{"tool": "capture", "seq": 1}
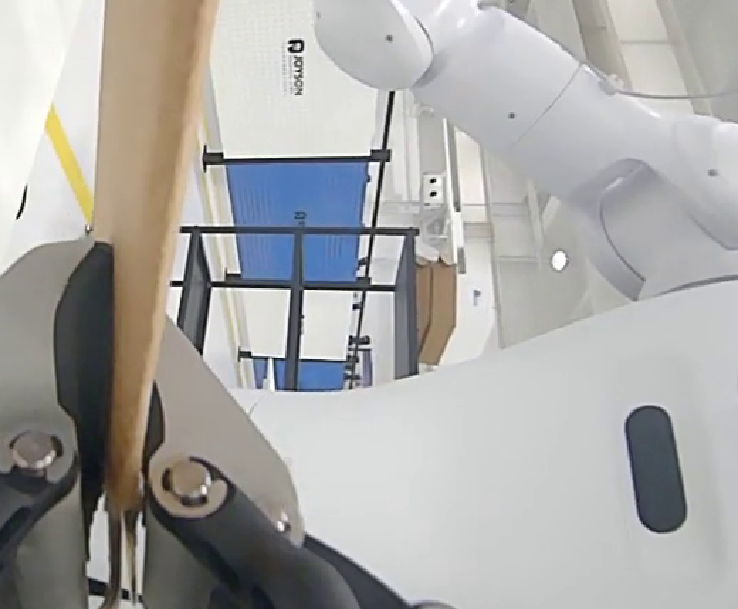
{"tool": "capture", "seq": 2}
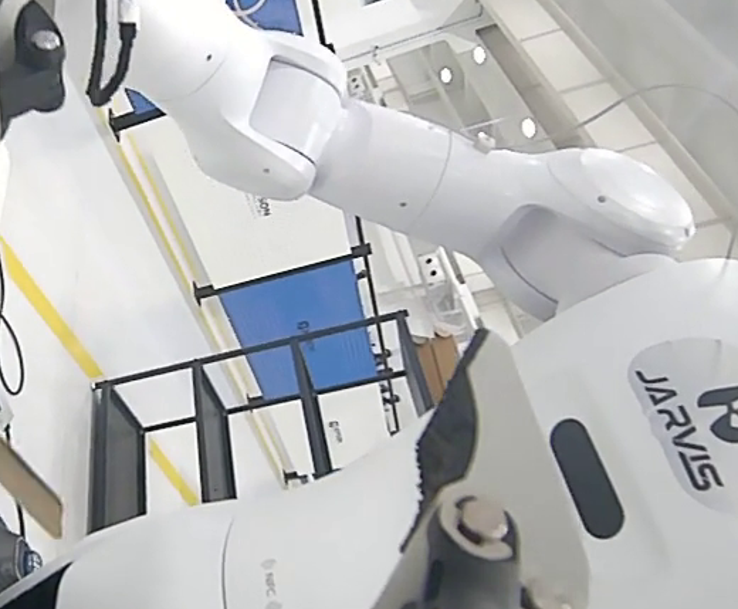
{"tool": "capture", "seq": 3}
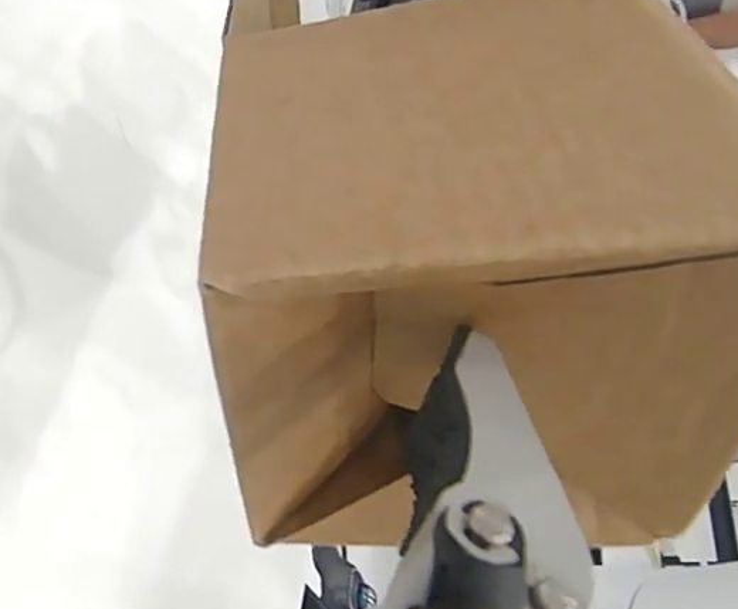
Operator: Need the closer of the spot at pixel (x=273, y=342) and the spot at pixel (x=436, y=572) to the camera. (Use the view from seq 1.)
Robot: The spot at pixel (x=436, y=572)
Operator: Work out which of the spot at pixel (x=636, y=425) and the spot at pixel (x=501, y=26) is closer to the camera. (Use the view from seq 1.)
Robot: The spot at pixel (x=636, y=425)
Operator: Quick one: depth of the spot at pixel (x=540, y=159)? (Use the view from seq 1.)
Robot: 60.2 centimeters
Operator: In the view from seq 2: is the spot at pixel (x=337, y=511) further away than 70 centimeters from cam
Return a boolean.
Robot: False
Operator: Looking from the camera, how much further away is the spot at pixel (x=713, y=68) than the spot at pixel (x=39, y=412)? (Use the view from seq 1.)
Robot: 502.3 centimeters
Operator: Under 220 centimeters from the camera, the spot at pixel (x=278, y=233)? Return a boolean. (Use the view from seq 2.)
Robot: False
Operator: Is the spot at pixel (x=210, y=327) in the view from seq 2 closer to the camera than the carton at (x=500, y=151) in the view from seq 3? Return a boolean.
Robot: False
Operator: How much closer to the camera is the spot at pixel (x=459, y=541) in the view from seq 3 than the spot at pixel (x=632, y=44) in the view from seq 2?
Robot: 515.2 centimeters
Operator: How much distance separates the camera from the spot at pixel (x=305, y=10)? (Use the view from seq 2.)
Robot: 320.1 centimeters
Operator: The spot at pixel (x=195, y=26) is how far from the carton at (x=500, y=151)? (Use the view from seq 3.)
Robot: 45.0 centimeters
